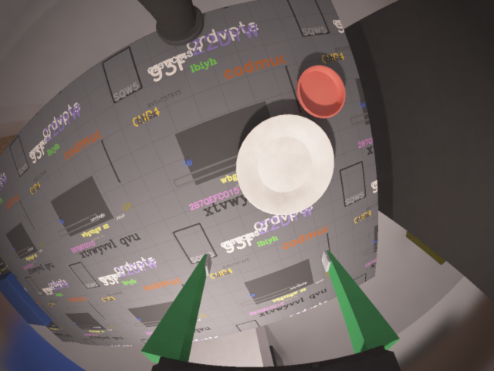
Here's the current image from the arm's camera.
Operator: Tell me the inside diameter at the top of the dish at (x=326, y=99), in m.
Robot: 0.099
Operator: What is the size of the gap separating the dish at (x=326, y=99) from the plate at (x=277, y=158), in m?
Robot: 0.012
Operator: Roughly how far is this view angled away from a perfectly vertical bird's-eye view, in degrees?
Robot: 20
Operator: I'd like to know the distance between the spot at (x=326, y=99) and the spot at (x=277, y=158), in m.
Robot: 0.161
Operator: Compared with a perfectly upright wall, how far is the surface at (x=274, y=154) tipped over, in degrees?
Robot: 90
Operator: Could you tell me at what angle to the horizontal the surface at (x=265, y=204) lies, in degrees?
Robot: 27
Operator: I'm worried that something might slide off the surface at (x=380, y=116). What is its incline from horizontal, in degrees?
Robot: 90
